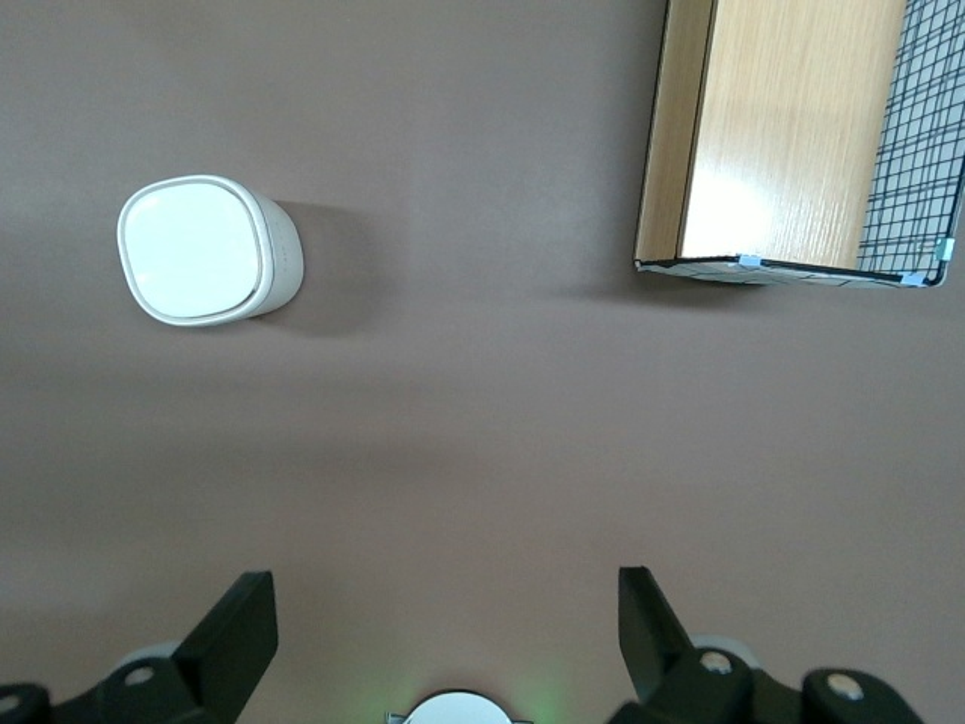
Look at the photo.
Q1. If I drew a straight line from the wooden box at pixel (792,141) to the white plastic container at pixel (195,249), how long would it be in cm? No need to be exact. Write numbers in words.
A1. fifty-three centimetres

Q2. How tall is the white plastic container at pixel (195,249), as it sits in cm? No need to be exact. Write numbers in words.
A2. thirteen centimetres

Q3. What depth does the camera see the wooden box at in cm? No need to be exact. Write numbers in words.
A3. fifty centimetres

